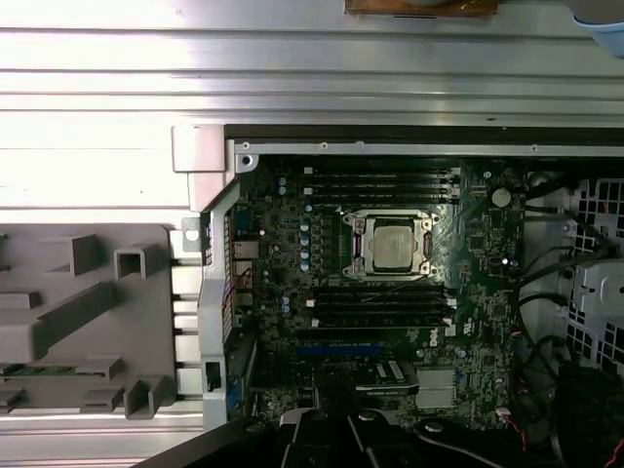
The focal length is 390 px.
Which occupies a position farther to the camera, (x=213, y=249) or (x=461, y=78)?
(x=461, y=78)

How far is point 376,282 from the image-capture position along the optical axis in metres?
0.412

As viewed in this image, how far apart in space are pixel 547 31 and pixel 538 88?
5.8 cm

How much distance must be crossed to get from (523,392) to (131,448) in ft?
1.488

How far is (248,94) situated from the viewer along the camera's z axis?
1.324ft

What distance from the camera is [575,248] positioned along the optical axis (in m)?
0.417

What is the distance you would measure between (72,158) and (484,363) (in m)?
0.497

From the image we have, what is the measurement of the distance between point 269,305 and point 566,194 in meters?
0.347

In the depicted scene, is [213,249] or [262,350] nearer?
[213,249]

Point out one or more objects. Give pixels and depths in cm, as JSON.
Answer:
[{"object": "silvery cpu cover", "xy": [394, 248], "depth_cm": 40.0}]

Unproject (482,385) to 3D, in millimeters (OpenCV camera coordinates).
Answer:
(194, 166, 432)

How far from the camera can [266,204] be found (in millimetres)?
398

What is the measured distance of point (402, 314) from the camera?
1.359ft

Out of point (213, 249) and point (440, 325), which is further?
point (440, 325)

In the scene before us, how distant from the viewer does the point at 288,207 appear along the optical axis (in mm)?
399

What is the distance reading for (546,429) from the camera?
43.1 centimetres

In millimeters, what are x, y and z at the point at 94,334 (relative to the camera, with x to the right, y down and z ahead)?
(-239, 107, 424)

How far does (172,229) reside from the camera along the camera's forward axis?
0.418 metres
